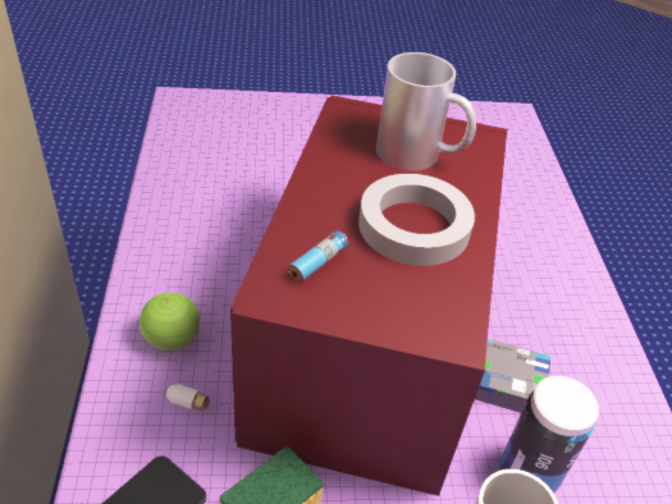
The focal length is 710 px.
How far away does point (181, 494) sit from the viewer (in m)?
0.711

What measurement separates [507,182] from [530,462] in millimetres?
555

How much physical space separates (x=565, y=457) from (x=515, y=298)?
0.307 meters

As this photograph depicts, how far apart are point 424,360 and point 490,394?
251 millimetres

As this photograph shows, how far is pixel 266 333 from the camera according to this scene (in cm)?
62.4

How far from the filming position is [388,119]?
76.2 cm

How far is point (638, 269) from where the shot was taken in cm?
210.4

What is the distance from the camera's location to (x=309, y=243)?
2.263ft

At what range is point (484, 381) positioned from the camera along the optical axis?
81.6 centimetres

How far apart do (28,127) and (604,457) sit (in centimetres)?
108.6

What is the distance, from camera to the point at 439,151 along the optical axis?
820 millimetres

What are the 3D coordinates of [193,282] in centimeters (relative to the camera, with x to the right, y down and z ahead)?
(-18.6, 3.9, 93.5)

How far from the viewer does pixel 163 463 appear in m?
0.734

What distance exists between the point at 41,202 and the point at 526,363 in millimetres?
974

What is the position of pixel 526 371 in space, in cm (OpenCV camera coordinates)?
(22.3, 14.0, 83.2)

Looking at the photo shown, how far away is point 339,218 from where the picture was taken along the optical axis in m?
0.721

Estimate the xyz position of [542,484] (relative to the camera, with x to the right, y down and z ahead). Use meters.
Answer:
(0.187, 0.211, 0.644)
